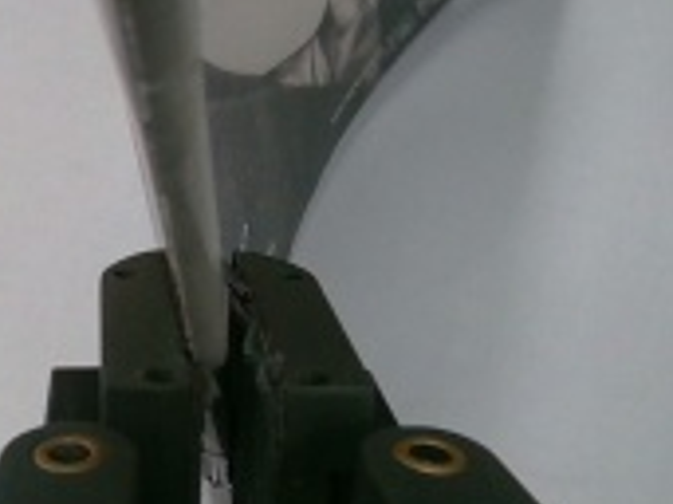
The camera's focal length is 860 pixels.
Q: Depth difference? the spot at (x=615, y=482) vs. the spot at (x=332, y=454).
A: Something like 10.6 centimeters.
Q: Tell me how much more distant the spot at (x=352, y=151) is than the spot at (x=466, y=498).
A: Around 14.7 centimeters deeper.
Q: Need depth of the spot at (x=462, y=478) from the camera.
A: Roughly 7.8 centimeters from the viewpoint.
Q: I want to know how far the spot at (x=375, y=131) is from the camera.
A: The camera is 22.6 centimeters from the spot at (x=375, y=131).
